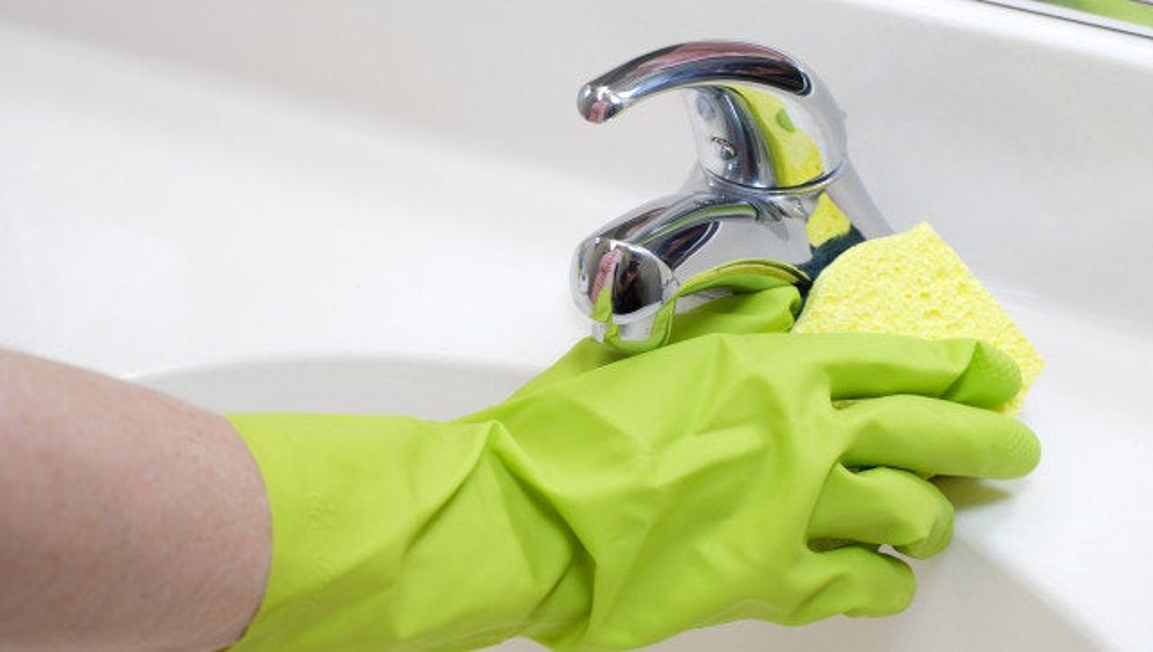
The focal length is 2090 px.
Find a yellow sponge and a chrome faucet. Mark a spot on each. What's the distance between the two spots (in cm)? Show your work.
Yellow sponge: pixel (914, 298), depth ≈ 75.2 cm
Chrome faucet: pixel (730, 190), depth ≈ 74.5 cm
Gap across the image ≈ 7.7 cm
Depth gap = 75.2 - 74.5 = 0.7 cm
Straight-line distance = √(gap across the image² + depth gap²) = √(7.7² + 0.7²) = 7.7 cm
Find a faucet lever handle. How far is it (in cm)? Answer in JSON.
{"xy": [735, 110], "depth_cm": 72.6}
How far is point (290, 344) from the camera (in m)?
0.807
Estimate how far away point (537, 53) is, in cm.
87.3
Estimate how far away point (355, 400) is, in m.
0.811
